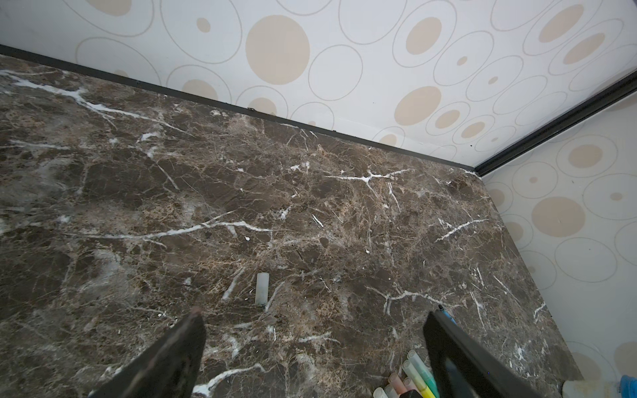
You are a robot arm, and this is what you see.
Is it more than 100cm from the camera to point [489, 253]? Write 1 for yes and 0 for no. 0
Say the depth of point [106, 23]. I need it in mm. about 299mm
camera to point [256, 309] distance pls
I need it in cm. about 27.6cm
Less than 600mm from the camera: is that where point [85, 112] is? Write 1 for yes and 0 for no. 1
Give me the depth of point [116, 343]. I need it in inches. about 8.3in
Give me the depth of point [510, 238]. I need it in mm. about 635mm
